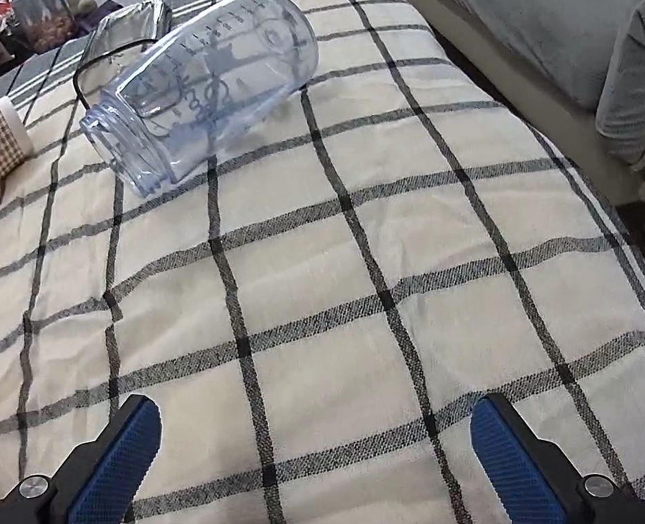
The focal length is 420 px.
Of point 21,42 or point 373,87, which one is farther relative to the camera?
point 21,42

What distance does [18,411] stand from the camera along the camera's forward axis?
15.3 centimetres

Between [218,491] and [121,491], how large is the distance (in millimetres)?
60

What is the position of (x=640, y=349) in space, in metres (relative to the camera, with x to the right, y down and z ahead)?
(0.134, 0.035, 0.137)

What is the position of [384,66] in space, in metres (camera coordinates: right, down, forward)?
(0.041, -0.129, 0.255)

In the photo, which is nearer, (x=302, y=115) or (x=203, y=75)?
(x=203, y=75)

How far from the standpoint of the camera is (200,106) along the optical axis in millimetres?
184

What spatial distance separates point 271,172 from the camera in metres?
0.21

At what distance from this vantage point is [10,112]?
227 mm

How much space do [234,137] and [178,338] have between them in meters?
0.11

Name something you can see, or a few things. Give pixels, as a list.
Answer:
- clear blue plastic jug (206, 94)

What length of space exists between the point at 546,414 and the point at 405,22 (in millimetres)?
289

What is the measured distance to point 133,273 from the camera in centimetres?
18.8

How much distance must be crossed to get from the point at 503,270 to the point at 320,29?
235 millimetres

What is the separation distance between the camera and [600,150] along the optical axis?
521mm

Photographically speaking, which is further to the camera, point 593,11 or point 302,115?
point 593,11

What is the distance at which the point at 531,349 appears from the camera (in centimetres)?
14.7

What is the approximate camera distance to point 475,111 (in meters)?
0.22
